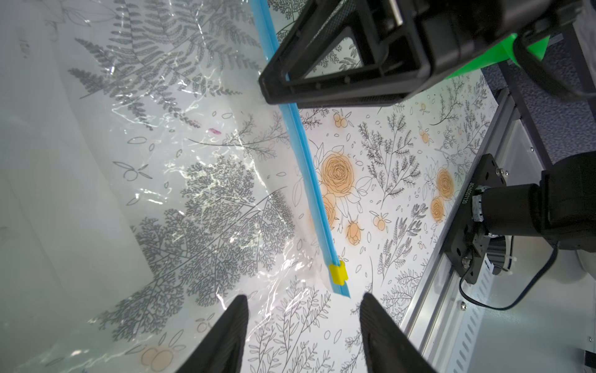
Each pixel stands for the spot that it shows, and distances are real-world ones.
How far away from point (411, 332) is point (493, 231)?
0.590 ft

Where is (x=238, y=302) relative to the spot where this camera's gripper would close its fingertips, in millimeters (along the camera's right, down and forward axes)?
(-26, -5, -8)

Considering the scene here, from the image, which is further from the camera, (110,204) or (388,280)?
(388,280)

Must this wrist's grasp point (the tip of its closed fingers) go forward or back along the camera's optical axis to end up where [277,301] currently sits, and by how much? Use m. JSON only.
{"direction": "forward", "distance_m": 0.064}

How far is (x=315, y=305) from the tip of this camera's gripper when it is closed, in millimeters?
89

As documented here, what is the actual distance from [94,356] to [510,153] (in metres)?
0.60

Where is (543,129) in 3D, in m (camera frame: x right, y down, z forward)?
(0.519, -0.112, 0.449)

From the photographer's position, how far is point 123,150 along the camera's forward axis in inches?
5.02

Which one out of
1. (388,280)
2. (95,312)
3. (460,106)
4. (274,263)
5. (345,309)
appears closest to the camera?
(95,312)

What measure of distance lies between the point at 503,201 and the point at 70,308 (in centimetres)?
41.1

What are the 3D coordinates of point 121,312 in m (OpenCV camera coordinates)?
(-0.101, 0.067, 0.118)

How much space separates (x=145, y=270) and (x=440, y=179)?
0.33 meters

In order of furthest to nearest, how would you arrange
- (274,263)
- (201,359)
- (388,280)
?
(388,280) > (274,263) > (201,359)

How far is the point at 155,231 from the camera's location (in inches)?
5.11

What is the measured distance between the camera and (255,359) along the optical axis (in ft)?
0.48

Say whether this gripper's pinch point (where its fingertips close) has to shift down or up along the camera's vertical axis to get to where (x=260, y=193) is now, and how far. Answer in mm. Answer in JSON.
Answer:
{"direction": "up", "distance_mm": 44}

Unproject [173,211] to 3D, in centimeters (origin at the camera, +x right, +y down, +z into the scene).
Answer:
(-8.3, 1.6, 13.6)

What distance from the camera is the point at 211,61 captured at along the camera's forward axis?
0.523 ft

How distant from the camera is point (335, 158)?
7.98 inches

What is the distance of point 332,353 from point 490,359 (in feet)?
0.87

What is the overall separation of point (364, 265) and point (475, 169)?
26.9cm

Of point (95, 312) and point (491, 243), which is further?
point (491, 243)

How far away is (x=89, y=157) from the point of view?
0.12 metres

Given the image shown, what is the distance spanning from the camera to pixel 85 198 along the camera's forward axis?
0.12 metres

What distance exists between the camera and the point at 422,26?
3.26 inches

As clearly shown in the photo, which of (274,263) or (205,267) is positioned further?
(274,263)

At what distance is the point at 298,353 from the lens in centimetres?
16.1
